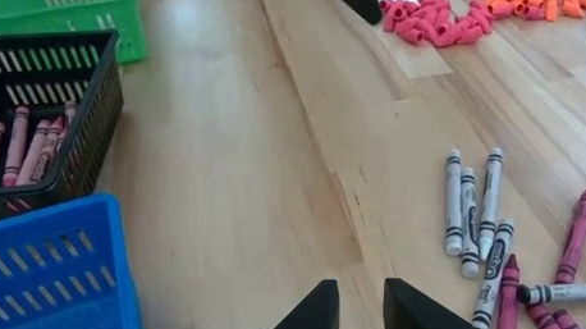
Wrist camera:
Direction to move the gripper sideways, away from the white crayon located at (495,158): left.
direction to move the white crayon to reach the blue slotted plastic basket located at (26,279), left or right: left
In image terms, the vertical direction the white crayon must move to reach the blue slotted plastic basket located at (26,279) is down.
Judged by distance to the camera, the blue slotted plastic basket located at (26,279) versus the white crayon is closer.
